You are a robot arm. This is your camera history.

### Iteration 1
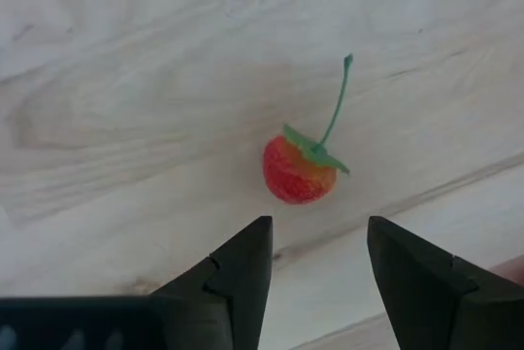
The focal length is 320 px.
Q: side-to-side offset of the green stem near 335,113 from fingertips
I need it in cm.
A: right 0.5

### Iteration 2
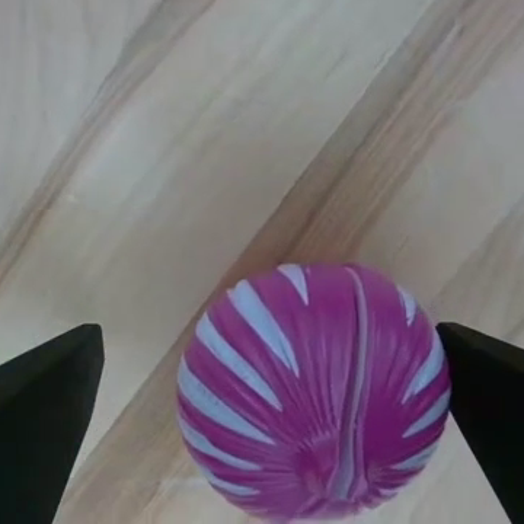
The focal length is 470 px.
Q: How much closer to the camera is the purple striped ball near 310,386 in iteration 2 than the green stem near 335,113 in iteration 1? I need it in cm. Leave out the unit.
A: 3.4
